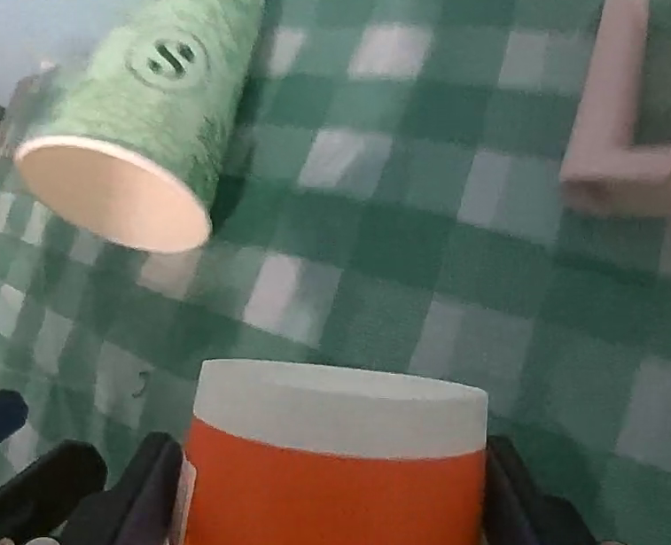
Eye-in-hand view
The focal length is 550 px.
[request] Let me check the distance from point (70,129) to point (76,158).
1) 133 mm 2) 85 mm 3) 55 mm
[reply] 3) 55 mm
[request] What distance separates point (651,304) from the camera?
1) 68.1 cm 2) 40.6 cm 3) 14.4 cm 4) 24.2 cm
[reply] 3) 14.4 cm
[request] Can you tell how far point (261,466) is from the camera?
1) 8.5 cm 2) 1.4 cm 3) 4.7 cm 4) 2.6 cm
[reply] 1) 8.5 cm
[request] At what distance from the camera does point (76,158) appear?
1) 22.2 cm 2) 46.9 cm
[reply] 1) 22.2 cm
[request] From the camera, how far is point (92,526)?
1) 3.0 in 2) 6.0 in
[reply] 1) 3.0 in
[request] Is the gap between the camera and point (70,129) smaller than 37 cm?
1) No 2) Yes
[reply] 2) Yes
